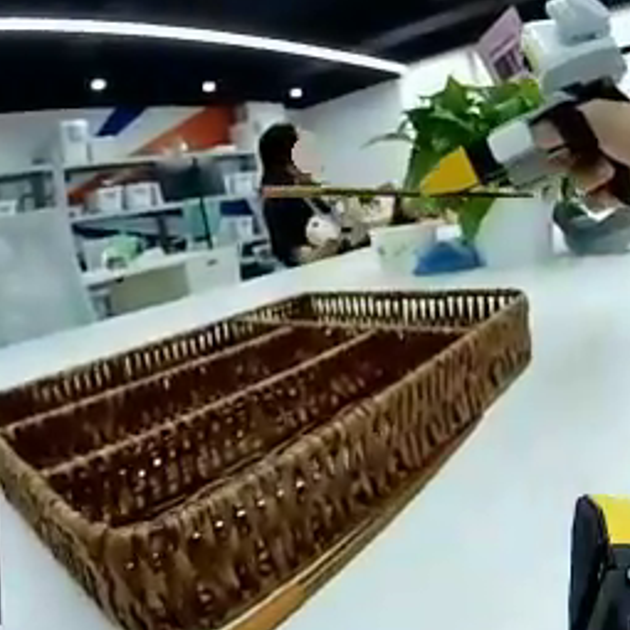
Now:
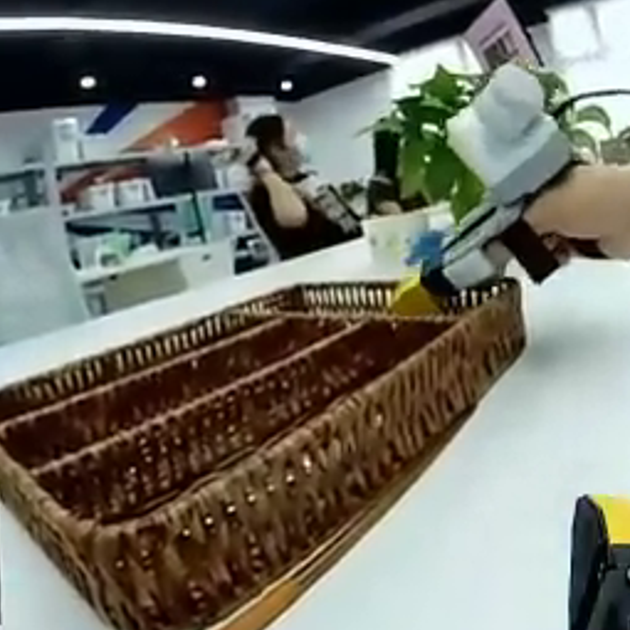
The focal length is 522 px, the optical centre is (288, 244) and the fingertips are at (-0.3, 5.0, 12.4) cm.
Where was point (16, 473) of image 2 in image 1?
[26, 474]
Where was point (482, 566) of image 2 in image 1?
[483, 571]
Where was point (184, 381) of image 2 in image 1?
[192, 387]
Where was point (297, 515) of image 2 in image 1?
[305, 521]
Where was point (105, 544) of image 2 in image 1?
[116, 546]
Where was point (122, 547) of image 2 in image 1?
[133, 549]
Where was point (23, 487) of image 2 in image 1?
[34, 489]
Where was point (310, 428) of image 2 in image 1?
[319, 435]
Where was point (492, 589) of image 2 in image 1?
[493, 593]
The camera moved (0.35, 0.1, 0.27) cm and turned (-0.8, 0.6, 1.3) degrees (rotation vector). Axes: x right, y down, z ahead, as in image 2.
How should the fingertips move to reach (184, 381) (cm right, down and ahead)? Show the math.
Same point in image 1: (192, 387)
Lens distortion: small
With the camera's turn undone = (192, 387) rotated by (0.8, -0.6, -1.3) degrees = (190, 382)
Disparity in x = 190 - 184 = 6 px, too small to triangulate
Depth by eye: about 34.4 cm
Right of the camera: about -7.2 cm
Down from the camera: about 9.4 cm
From the fingertips = (right, down, depth) - fingertips = (-7.2, 9.4, 34.4) - (-0.3, 5.0, 12.4) = (-6.9, 4.4, 22.0) cm
Between the fingers? no
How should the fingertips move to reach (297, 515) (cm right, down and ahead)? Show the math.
Same point in image 1: (305, 521)
Lens distortion: too large to triangulate
Depth by eye: about 18.3 cm
Right of the camera: about 0.3 cm
Down from the camera: about 10.5 cm
From the fingertips = (right, down, depth) - fingertips = (0.3, 10.5, 18.3) - (-0.3, 5.0, 12.4) = (0.6, 5.5, 5.9) cm
Between the fingers? no
